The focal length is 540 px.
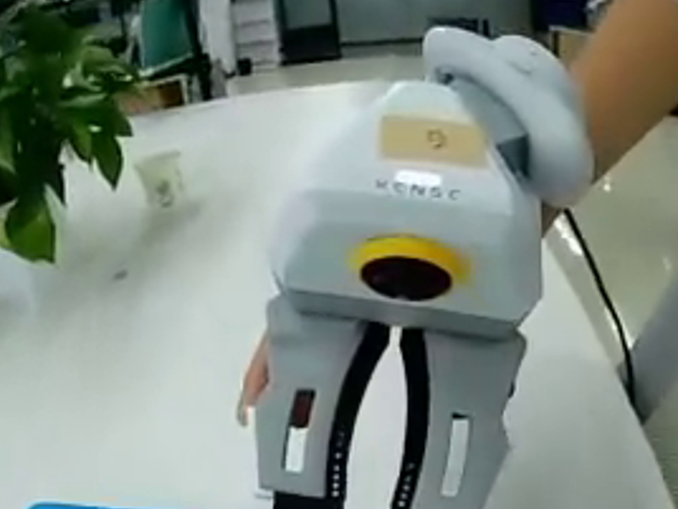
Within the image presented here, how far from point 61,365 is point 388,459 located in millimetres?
320

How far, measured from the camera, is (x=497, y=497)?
0.902 ft

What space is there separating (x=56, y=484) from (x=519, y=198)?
0.35m

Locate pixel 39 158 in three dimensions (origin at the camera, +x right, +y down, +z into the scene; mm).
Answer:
(-305, -112, 484)

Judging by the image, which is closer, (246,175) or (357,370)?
(357,370)

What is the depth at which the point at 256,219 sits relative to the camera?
2.255 ft

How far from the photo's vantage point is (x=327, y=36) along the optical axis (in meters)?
6.20

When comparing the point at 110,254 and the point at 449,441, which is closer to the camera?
the point at 449,441

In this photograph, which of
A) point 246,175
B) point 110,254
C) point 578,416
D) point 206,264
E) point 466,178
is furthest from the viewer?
point 246,175

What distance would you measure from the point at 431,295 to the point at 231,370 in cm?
31.0

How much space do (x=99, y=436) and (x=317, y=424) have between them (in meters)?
0.27

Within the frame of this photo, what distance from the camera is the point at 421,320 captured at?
0.525ft

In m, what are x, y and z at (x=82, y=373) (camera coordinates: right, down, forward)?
(-0.230, 0.097, 0.428)

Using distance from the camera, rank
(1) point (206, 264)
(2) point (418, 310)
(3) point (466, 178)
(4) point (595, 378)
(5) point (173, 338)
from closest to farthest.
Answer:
1. (3) point (466, 178)
2. (2) point (418, 310)
3. (4) point (595, 378)
4. (5) point (173, 338)
5. (1) point (206, 264)

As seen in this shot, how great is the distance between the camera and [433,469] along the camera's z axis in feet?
0.48

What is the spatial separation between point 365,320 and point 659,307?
0.928 ft

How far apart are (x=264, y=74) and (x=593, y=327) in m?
6.33

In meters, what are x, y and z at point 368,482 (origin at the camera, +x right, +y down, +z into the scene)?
(0.017, 0.135, 0.298)

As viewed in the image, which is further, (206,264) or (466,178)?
(206,264)

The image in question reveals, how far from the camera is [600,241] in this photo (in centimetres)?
218.7

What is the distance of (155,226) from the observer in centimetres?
71.6

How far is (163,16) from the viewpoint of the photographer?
155.7 cm

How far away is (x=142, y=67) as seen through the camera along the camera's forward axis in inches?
62.06
